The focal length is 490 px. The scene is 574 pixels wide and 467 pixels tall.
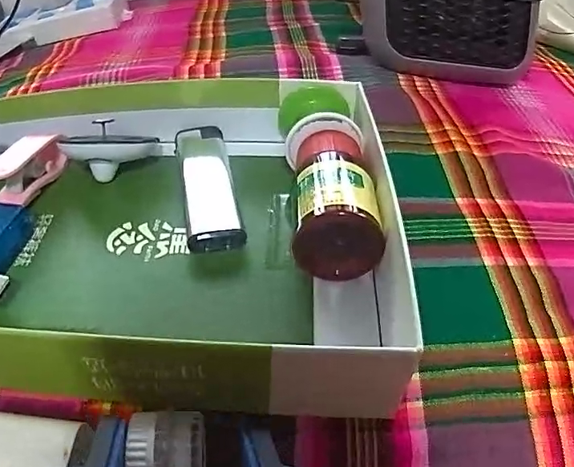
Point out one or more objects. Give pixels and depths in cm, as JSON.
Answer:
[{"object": "small round jar", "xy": [166, 463], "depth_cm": 10.3}, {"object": "green box", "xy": [100, 367], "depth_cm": 11.9}]

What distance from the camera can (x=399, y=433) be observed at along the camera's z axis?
13.1 centimetres

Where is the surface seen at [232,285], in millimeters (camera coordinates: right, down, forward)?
(-19, 18, 169)

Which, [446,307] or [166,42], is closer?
[446,307]

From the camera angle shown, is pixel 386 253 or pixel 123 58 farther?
pixel 123 58

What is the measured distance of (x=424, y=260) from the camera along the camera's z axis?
0.596 feet

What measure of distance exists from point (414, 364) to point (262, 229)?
9.2 centimetres

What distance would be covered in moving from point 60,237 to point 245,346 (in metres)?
0.11

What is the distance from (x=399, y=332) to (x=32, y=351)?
0.10m

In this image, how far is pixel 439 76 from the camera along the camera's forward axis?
294 millimetres

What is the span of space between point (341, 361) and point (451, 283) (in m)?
0.08

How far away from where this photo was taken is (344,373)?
11.7cm

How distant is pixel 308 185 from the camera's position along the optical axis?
0.546 feet

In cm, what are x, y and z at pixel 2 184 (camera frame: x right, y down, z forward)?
(-13.8, -2.8, 21.4)

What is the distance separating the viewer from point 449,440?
129 millimetres

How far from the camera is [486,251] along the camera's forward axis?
185 mm

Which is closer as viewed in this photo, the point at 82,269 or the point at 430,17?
the point at 82,269

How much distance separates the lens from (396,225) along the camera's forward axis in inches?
5.74
